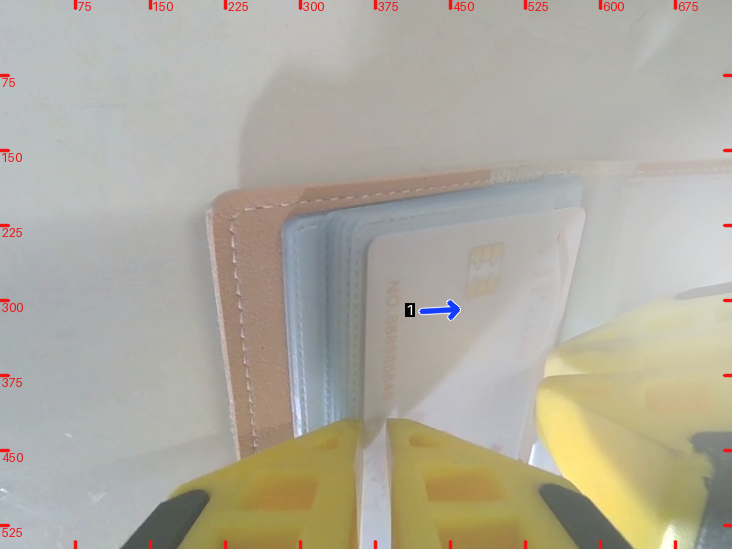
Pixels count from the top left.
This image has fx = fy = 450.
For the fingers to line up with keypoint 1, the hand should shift 17 millimetres right.
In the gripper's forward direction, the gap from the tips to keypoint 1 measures 13 millimetres.
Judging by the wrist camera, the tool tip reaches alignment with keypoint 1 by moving up.
